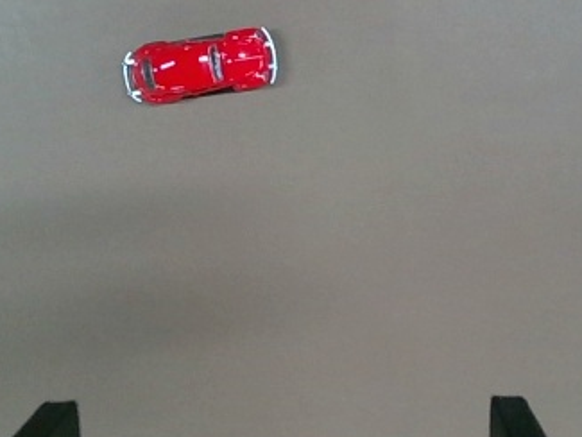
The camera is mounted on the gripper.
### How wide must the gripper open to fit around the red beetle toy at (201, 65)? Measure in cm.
Best guess: 4.4 cm.

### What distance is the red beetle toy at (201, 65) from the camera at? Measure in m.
Looks like 0.520 m.

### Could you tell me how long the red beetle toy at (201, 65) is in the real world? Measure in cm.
It measures roughly 11.8 cm.

